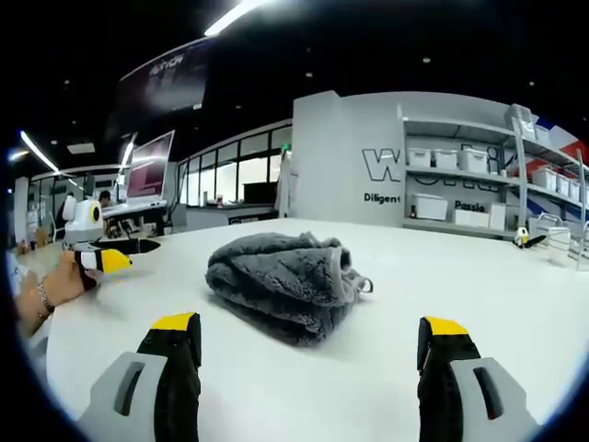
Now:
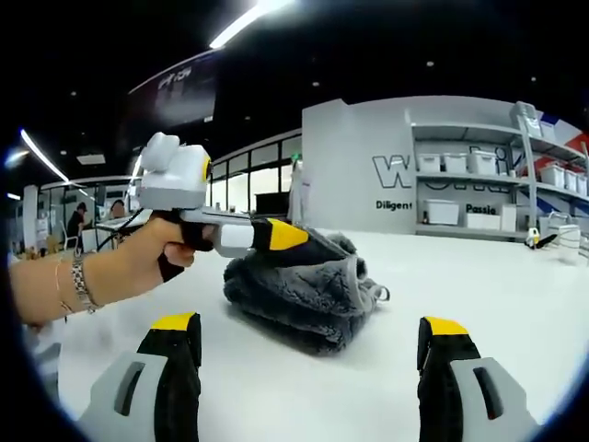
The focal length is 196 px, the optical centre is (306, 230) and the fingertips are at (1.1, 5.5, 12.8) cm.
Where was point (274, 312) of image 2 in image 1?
[255, 300]
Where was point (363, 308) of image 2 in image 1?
[346, 299]
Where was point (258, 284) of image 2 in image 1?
[240, 272]
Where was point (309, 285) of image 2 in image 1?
[291, 273]
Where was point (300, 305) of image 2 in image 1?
[281, 293]
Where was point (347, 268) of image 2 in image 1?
[331, 257]
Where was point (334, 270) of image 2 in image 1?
[317, 258]
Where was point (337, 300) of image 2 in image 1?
[319, 289]
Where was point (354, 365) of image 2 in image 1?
[336, 356]
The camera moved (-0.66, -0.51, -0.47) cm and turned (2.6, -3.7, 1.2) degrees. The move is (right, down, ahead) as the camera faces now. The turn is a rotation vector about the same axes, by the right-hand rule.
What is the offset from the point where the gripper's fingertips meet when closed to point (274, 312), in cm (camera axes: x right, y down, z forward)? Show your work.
Same point in image 1: (255, 300)
Lens distortion: small
Corrected for the turn = (255, 300) rotated by (-2.6, 3.7, -1.2) degrees = (269, 310)
Shift in x = 269 - 274 = -5 px, too small to triangulate
Estimated depth ~ 19.7 cm
Right of the camera ~ -3.4 cm
Down from the camera ~ 8.9 cm
From the fingertips = (right, down, depth) - fingertips = (-3.4, 8.9, 19.7) - (1.1, 5.5, 12.8) = (-4.5, 3.4, 6.9) cm
Between the fingers? no
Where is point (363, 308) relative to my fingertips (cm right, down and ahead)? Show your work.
Same point in image 1: (346, 299)
Lens distortion: small
Corrected for the turn = (346, 299) rotated by (-2.6, 3.7, -1.2) degrees = (362, 309)
Shift in x = 362 - 363 = -1 px, too small to triangulate
Estimated depth ~ 15.7 cm
Right of the camera ~ 5.1 cm
Down from the camera ~ 6.9 cm
From the fingertips = (right, down, depth) - fingertips = (5.1, 6.9, 15.7) - (1.1, 5.5, 12.8) = (4.0, 1.4, 2.9) cm
Between the fingers? no
